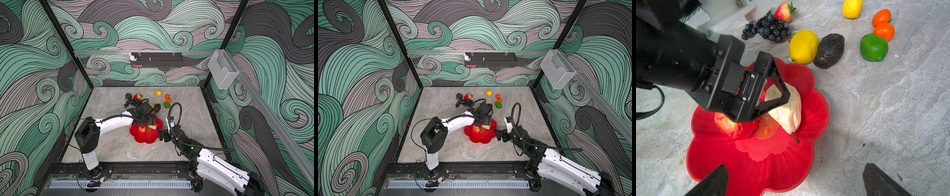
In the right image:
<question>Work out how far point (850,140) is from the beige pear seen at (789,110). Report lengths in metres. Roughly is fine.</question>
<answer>0.12</answer>
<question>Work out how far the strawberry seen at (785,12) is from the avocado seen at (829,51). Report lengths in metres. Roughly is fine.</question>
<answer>0.21</answer>
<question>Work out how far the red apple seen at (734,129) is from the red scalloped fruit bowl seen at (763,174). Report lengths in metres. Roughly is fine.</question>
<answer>0.08</answer>
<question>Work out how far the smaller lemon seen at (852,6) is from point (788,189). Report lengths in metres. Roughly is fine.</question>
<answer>0.42</answer>
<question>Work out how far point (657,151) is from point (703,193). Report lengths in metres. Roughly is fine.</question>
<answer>0.35</answer>
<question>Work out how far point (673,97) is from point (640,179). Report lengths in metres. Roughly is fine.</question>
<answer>0.18</answer>
